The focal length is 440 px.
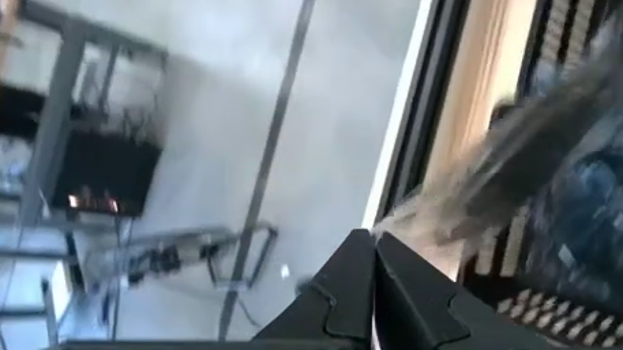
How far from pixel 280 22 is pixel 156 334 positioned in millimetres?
1703

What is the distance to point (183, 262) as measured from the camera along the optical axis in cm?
158.7

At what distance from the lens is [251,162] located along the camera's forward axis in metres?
1.99

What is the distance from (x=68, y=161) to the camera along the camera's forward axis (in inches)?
95.13

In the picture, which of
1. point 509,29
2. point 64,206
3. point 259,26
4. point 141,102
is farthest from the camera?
point 141,102

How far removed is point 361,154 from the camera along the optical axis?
1.54 meters

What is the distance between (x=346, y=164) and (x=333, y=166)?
0.225 ft

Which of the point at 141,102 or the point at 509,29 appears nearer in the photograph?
the point at 509,29

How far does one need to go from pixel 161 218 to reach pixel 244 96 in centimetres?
90.3

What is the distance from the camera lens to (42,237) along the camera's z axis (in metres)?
2.96

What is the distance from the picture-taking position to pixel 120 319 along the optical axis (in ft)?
8.77

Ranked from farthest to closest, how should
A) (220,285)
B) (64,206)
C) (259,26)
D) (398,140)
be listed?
(64,206) → (259,26) → (220,285) → (398,140)

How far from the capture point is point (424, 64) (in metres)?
0.32

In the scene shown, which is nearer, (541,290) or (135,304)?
(541,290)

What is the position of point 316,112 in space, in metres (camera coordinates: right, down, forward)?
(0.024, -0.246, 1.747)

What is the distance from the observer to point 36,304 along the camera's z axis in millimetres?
3489

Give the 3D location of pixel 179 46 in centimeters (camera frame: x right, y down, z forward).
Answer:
(-81.2, -79.0, 277.1)

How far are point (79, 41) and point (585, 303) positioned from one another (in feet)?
9.84

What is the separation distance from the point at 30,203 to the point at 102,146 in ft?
1.72

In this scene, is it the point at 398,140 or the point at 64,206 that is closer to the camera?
the point at 398,140

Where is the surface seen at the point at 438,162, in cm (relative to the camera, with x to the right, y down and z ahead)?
(9.2, -0.9, 31.6)

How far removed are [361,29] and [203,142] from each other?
108.0 centimetres

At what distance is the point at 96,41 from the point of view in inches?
108.58
